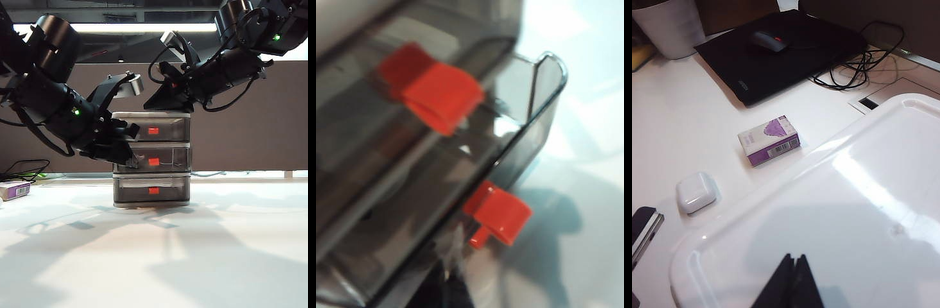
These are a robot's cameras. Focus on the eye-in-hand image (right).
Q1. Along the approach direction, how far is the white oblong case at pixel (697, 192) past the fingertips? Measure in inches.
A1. 8.6 in

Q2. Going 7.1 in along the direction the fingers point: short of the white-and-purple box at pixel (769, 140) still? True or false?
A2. true

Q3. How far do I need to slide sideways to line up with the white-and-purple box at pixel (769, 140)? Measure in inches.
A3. left 2.8 in

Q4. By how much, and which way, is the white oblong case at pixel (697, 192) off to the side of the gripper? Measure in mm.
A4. left 152 mm

